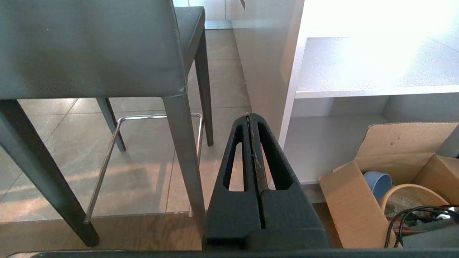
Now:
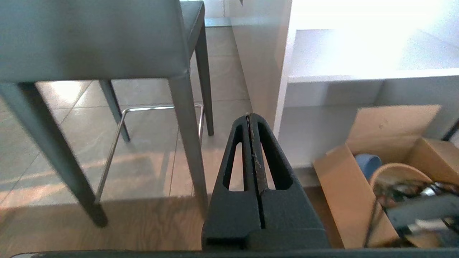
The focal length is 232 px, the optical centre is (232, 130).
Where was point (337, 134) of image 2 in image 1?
[344, 147]
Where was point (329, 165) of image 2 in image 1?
[336, 183]
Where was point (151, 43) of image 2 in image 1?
[143, 59]
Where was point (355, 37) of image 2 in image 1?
[365, 46]
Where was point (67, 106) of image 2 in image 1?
[61, 112]
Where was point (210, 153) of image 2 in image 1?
[209, 165]
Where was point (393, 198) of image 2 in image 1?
[406, 222]
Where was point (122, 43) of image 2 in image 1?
[109, 59]
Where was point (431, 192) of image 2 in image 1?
[448, 216]
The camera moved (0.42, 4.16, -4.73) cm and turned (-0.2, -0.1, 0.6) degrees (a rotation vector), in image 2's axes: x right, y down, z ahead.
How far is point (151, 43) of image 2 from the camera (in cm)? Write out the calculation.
Match in image 1: (143, 59)
Lens distortion: small
Without the rotation = (143, 59) rotated by (0.2, 0.1, -0.6) degrees = (143, 59)
Disparity in y = 59 - 43 = 16 px
Pixels from centre = 59 - 130 = -71 px
Depth = (focal length * move down - pixels from centre * move ahead) / disparity = (232 * 4.16 - (-71) * (-4.73)) / 16 = (965.12 - 335.83) / 16 = 629.29 / 16 = 39.3 cm
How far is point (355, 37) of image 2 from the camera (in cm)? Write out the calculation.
Match in image 1: (365, 46)
Lens distortion: small
Without the rotation = (365, 46) rotated by (0.2, 0.1, -0.6) degrees = (365, 44)
Disparity in x = 365 - 355 = 10 px
Pixels from centre = 365 - 232 = 133 px
Depth = (focal length * move right - pixels from centre * move ahead) / disparity = (232 * 0.42 - 133 * (-4.73)) / 10 = (97.44 - (-629.09)) / 10 = 726.53 / 10 = 72.7 cm
